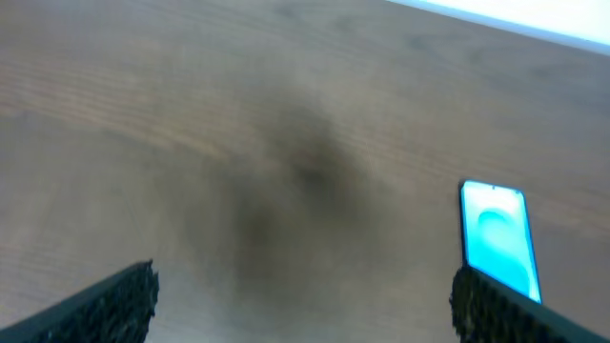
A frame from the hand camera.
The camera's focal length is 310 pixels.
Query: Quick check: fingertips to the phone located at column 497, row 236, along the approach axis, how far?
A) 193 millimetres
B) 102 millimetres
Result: A) 193 millimetres
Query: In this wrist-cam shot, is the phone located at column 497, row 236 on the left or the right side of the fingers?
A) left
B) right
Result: B) right
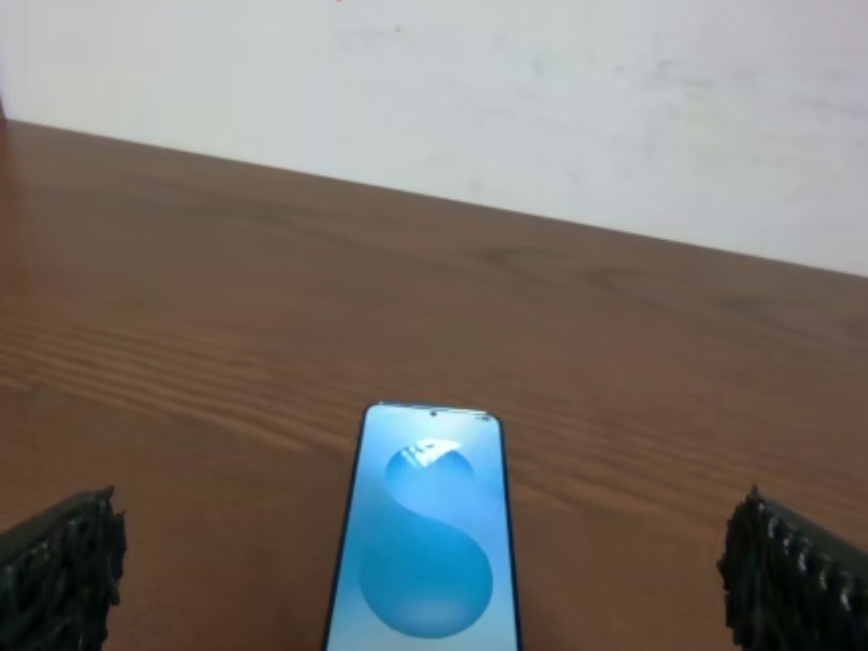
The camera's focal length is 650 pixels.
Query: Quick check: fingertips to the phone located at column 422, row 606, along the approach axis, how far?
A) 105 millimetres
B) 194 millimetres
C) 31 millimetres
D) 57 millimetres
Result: A) 105 millimetres
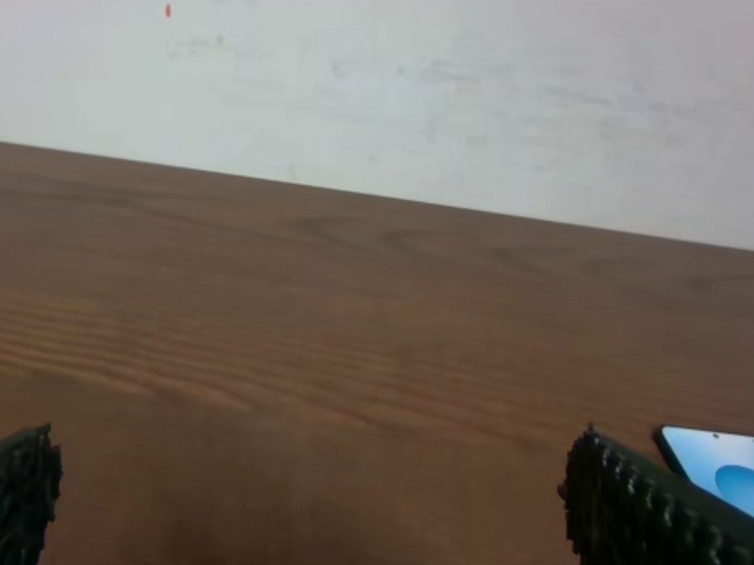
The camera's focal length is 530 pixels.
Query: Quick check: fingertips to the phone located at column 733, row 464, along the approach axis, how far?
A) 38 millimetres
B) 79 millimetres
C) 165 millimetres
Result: C) 165 millimetres
